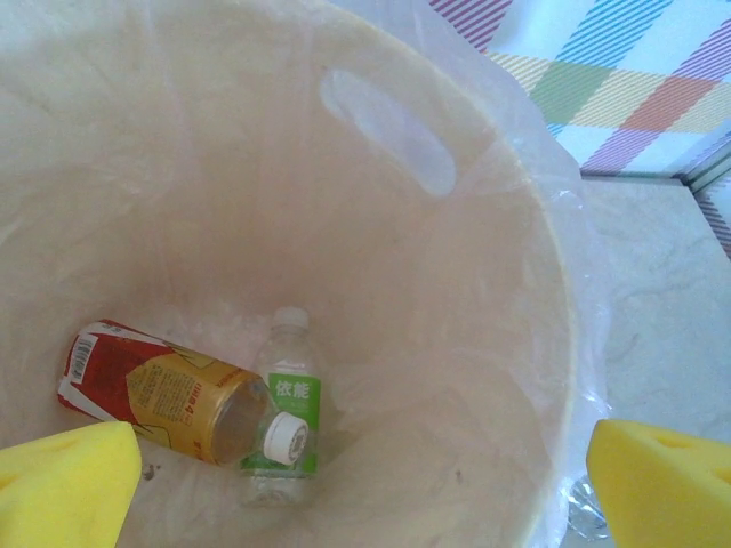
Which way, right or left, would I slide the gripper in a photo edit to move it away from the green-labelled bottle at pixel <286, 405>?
right
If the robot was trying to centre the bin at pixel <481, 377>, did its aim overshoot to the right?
no
